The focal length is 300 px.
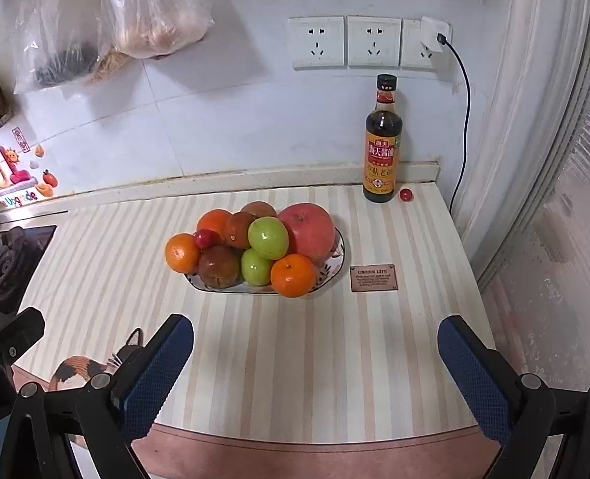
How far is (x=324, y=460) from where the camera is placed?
0.296 metres

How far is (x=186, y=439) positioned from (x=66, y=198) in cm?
72.2

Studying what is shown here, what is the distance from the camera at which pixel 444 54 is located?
38.0 cm

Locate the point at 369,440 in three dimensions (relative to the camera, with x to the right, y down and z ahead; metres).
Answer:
(0.089, 0.255, 0.306)

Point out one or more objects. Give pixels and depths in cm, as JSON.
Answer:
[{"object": "soy sauce bottle", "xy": [382, 141], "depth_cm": 46.1}, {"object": "large pinkish-red fruit", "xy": [309, 226], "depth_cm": 43.5}, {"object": "oval patterned plate", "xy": [338, 254], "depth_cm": 47.1}, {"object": "small brown card", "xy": [374, 277], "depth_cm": 46.3}]

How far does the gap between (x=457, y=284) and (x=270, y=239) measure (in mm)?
308

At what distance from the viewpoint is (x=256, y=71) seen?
44.0 cm

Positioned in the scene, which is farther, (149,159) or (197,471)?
(149,159)

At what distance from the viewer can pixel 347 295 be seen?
44.8 centimetres

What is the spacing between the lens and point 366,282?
1.503 feet

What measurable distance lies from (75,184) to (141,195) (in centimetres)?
22.7

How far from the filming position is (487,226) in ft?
1.641

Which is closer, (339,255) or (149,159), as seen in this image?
(339,255)

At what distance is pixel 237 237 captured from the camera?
16.86 inches

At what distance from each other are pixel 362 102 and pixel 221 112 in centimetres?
25.7

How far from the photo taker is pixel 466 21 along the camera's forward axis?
32.7 centimetres

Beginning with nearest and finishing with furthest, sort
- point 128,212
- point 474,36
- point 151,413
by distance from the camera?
point 151,413 < point 474,36 < point 128,212

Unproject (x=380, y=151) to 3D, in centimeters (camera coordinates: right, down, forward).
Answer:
(14.4, -14.9, 47.7)
